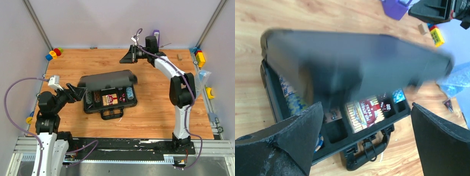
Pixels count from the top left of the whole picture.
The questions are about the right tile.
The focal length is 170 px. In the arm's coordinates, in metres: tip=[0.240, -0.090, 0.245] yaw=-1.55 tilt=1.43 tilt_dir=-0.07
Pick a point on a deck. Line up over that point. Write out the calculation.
Deck: at (367, 113)
Spot straight below the gripper: (298, 143)
Gap right in the picture ≈ 0.117 m
Gap up in the picture ≈ 0.069 m
Picture right, in the arm's axes = (cos(yaw), sin(yaw)) = (cos(-1.55), sin(-1.55)) = (0.021, -1.000)
Picture up, in the arm's axes = (-sin(yaw), cos(yaw)) = (1.000, 0.021)
Move = gap right × picture right + gap up × picture up = 0.117 × (0.021, -1.000) + 0.069 × (1.000, 0.021) = (0.071, -0.116) m
Target = tip + move = (0.240, -0.090) + (0.071, -0.116) = (0.311, -0.206) m
Length of the move = √(0.071² + (-0.116)²) = 0.136 m
Lined up already (within 0.02 m)? 0.136 ≥ 0.02, so no
